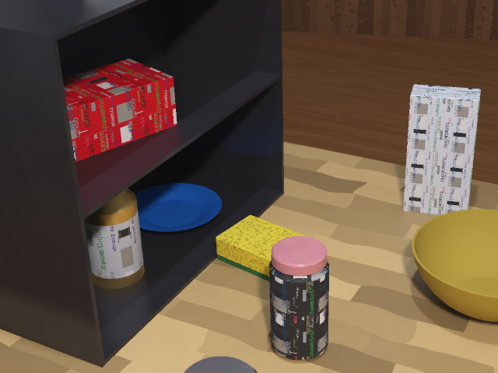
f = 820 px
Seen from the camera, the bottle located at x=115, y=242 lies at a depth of one hundred centimetres.
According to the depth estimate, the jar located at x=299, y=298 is eighty-six centimetres from the camera.
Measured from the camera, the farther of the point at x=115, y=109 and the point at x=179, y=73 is the point at x=179, y=73.
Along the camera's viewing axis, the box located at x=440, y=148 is one hundred thirteen centimetres out.
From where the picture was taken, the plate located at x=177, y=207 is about one hundred twenty centimetres away.
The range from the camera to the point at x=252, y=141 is one hundred twenty-three centimetres.
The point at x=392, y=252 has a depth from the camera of one hundred nine centimetres.
